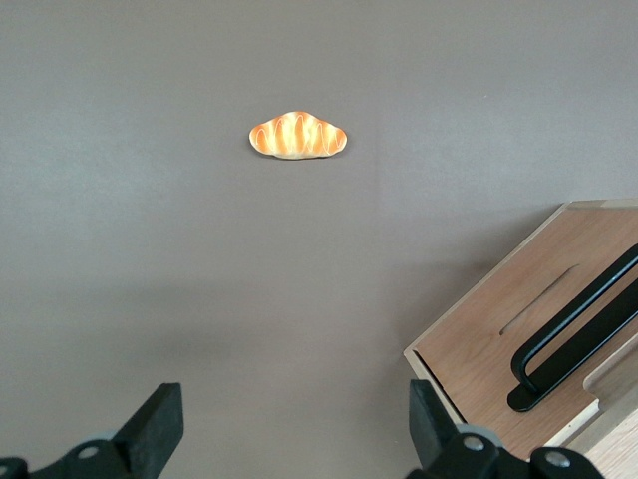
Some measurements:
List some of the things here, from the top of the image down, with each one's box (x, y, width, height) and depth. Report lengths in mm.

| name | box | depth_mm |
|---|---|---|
| toy croissant | [249, 111, 98, 49] | 525 |
| wooden box | [405, 200, 233, 279] | 444 |

